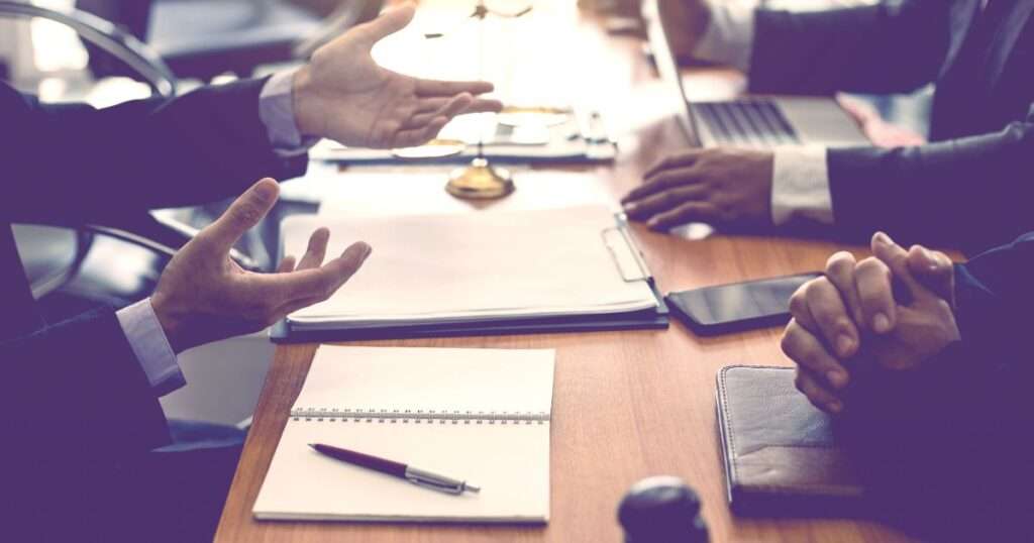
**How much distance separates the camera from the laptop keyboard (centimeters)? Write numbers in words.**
one hundred eighty-four centimetres

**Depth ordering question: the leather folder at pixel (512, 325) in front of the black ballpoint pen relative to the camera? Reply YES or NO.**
NO

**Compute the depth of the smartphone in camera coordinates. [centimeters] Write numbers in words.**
one hundred thirty-eight centimetres

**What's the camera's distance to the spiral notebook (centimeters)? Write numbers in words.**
one hundred twenty centimetres

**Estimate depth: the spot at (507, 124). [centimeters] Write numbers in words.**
one hundred eighty centimetres

